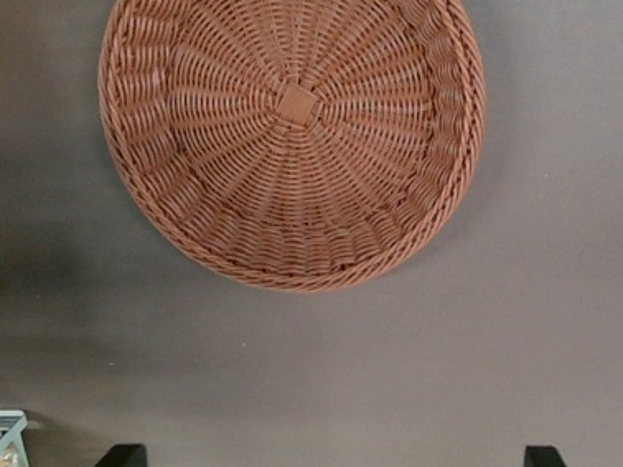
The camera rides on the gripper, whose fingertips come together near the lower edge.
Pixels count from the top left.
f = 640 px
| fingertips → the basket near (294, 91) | 40.2cm |
